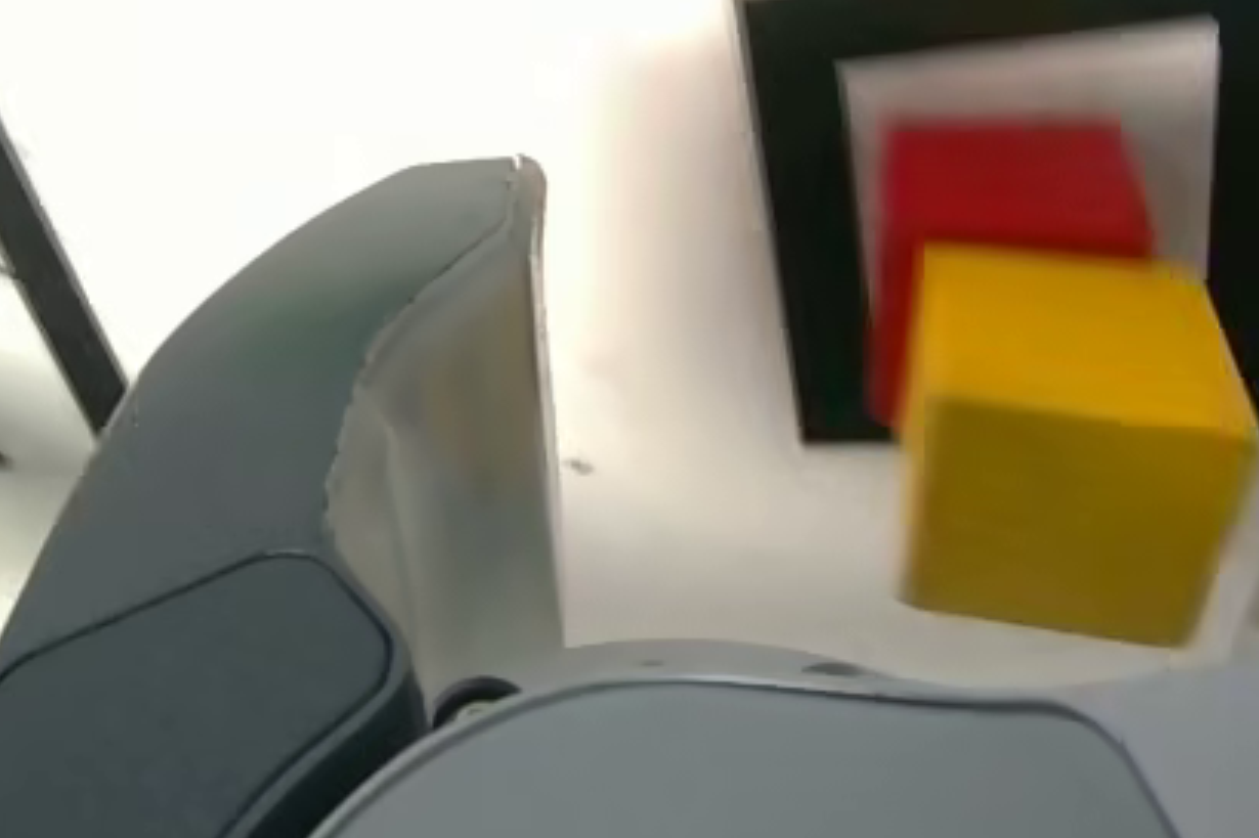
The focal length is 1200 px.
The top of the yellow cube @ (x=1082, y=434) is 80mm above the table.
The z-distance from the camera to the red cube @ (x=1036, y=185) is 197mm.
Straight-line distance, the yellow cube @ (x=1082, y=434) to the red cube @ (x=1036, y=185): 55mm.
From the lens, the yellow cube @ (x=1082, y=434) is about 156mm away.
